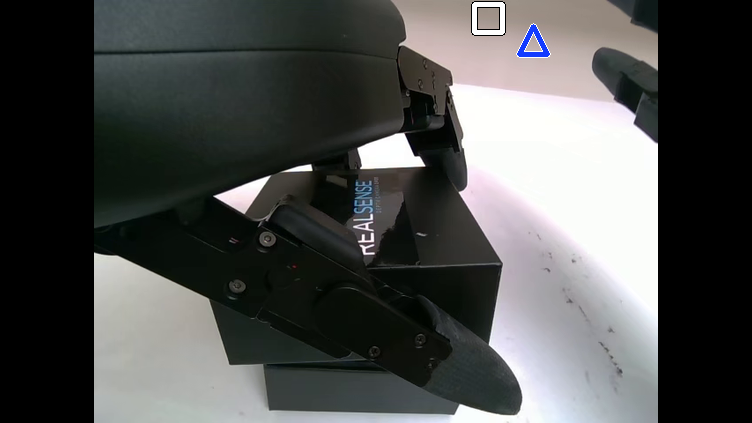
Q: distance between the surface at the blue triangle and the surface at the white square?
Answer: 3.0 in.
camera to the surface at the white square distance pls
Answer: 18.9 in.
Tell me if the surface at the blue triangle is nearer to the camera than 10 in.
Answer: No.
